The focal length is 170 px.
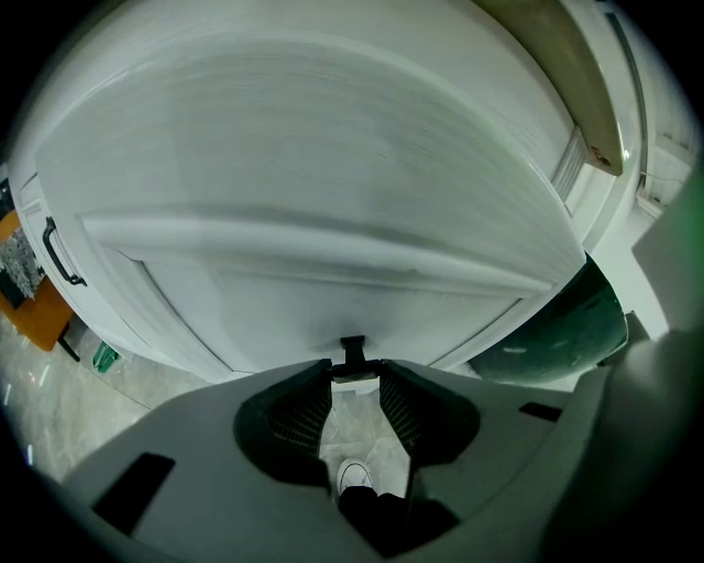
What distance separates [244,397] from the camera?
0.05 metres

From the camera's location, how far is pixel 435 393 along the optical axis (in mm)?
55

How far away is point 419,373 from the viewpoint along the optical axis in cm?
7.1

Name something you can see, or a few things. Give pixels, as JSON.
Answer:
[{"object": "small black handle", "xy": [353, 350]}]
